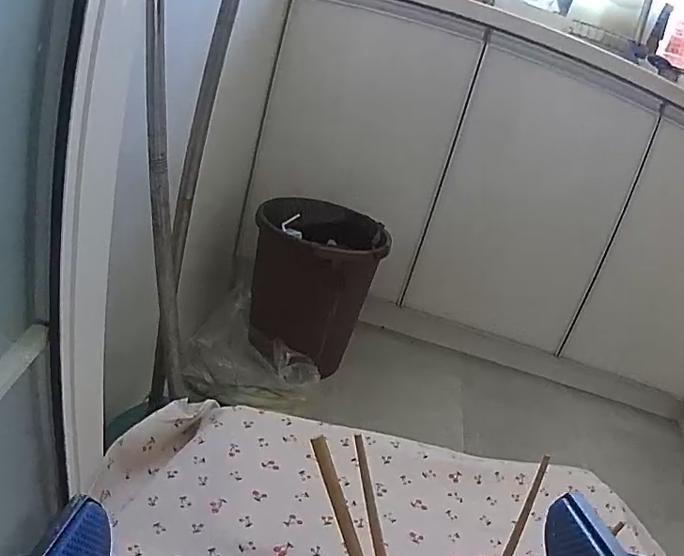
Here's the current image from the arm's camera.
Estimate depth: the point at [73, 20]. Round it.
Roughly 27 centimetres
How far is the point at [637, 250] from the point at [288, 508]? Round it.
Roughly 103 centimetres
does the point at [475, 485] sit further than 33 centimetres away from the lens
Yep
